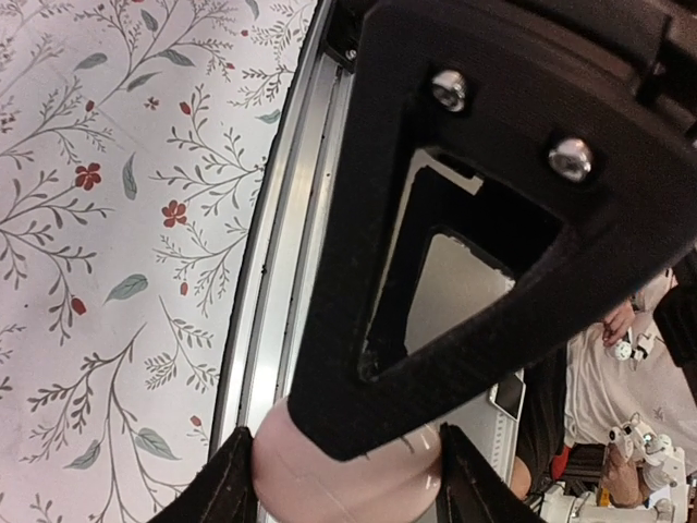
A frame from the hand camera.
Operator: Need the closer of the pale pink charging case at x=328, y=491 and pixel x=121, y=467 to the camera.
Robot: Should be the pale pink charging case at x=328, y=491.
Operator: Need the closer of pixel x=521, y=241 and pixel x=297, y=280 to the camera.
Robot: Should be pixel x=521, y=241.
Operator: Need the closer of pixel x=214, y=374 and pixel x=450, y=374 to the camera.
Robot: Should be pixel x=450, y=374.
